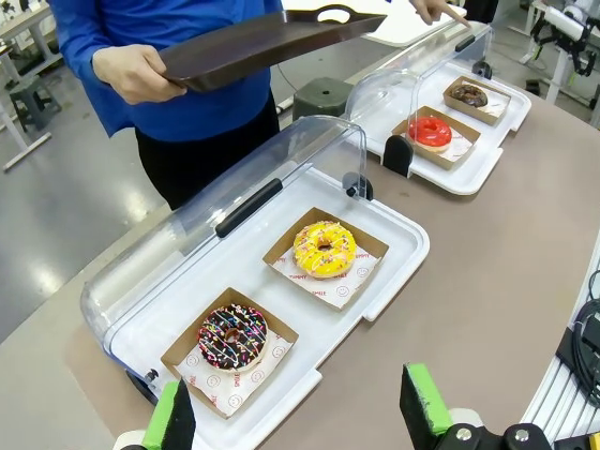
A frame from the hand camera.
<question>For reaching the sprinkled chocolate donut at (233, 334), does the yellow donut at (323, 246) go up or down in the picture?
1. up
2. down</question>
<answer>2.</answer>
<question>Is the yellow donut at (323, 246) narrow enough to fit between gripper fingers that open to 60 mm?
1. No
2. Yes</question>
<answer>1.</answer>
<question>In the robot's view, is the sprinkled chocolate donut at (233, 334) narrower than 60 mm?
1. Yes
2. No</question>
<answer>2.</answer>
